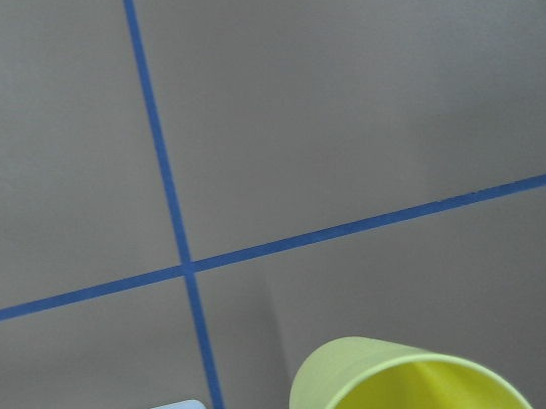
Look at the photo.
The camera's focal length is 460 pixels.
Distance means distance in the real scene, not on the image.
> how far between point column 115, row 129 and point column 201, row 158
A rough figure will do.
9cm
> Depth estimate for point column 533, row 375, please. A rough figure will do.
40cm
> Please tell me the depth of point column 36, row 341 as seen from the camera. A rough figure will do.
42cm
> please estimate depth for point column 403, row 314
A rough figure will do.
41cm
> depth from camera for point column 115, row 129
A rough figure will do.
45cm
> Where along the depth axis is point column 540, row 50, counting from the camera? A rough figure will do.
44cm
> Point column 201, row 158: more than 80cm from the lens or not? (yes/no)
no
